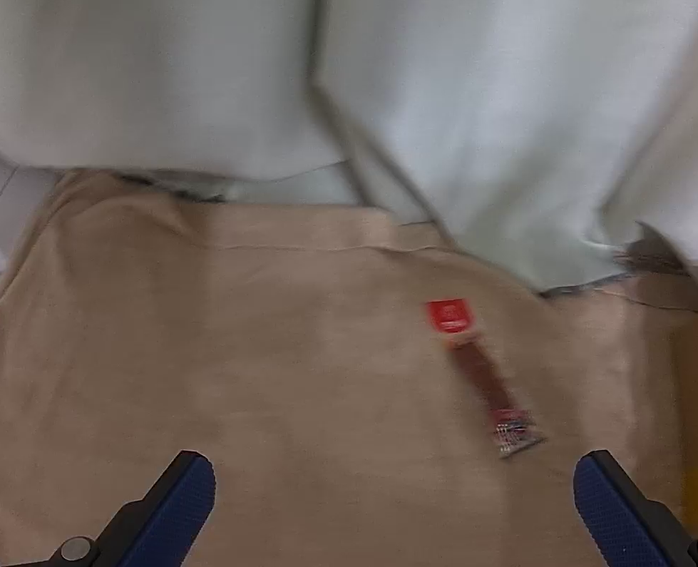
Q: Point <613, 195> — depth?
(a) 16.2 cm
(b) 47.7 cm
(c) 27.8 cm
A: (c) 27.8 cm
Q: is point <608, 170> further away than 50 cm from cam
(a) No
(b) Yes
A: (a) No
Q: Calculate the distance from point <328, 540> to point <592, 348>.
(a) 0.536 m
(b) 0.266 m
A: (b) 0.266 m
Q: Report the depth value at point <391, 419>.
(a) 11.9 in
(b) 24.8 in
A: (a) 11.9 in
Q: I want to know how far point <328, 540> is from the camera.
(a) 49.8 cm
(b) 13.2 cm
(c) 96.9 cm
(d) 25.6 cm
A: (d) 25.6 cm
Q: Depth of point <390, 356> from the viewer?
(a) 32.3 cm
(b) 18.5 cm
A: (a) 32.3 cm
